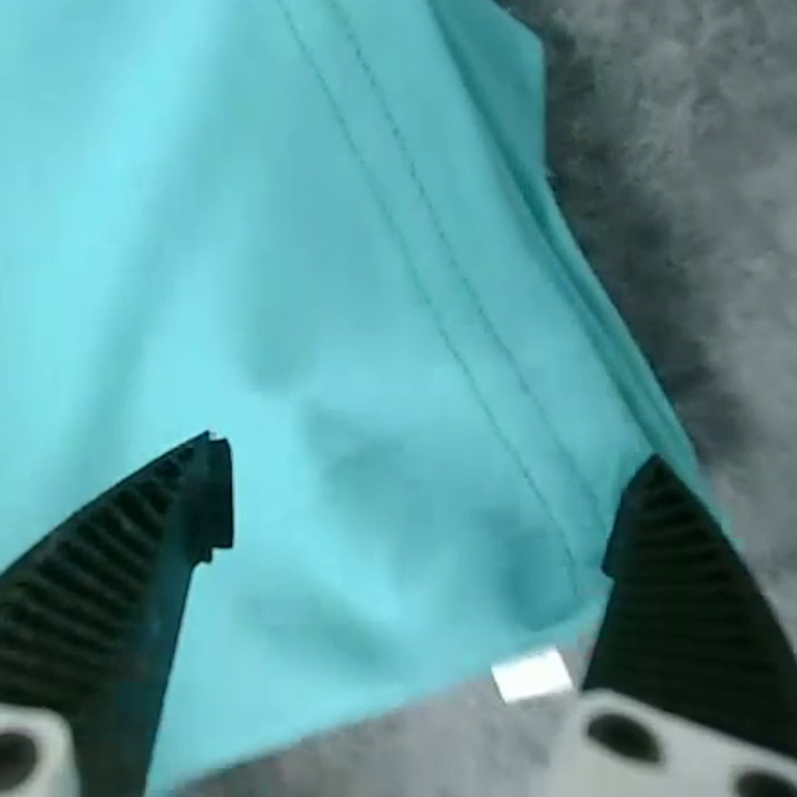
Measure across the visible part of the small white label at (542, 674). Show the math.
True span ≈ 1.5 cm
Endpoints: (497, 687), (568, 667)
Span in the image = √((568 - 497)² + (687 - 667)²) = 74 px
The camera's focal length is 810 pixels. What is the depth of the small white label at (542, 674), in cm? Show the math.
Distance from the camera = focal length · true span / span in the image = 810 · 1.5 / 74 = 16.4 cm
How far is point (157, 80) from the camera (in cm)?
14.0
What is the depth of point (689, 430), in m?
0.145
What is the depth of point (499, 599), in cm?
15.5
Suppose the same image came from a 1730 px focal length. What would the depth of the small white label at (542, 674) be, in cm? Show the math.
Distance from the camera = focal length · true span / span in the image = 1730 · 1.5 / 74 = 35.1 cm
